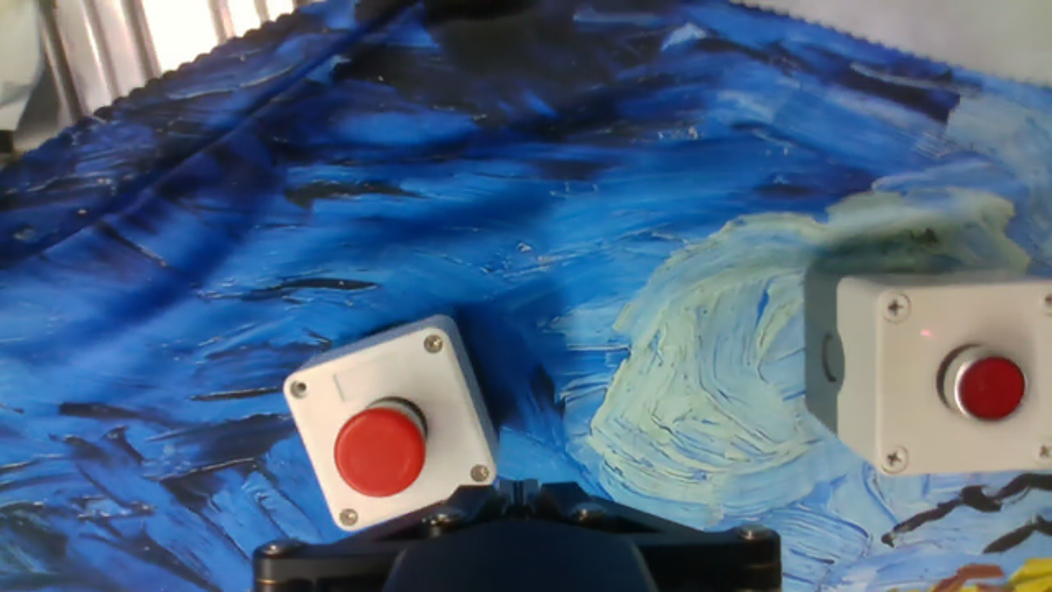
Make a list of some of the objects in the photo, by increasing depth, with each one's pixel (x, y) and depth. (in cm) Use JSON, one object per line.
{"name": "white box red button", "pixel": [392, 423], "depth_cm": 28.0}
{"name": "white box red button", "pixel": [937, 374], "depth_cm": 28.7}

